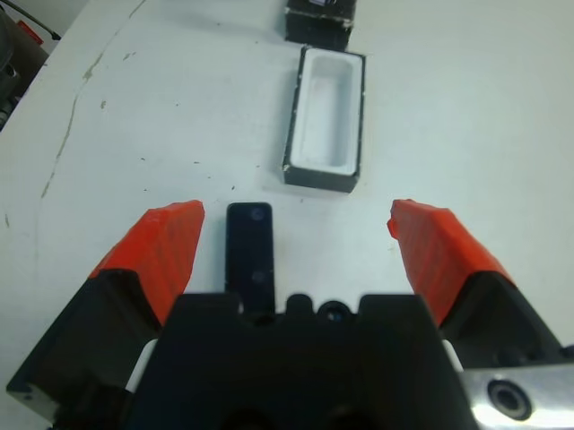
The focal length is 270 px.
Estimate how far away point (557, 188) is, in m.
0.21
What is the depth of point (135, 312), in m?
0.08
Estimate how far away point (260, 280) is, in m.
0.15
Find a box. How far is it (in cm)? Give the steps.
Location: (293, 116)
Endpoints: (291, 114), (362, 124)
Span in pixels = √((362 − 291)² + (124 − 114)²) = 72 px
Actual span ≈ 4.9 cm
Depth = focal length × actual span ÷ span in pixels = 270 × 4.9 ÷ 72 = 18.4 cm
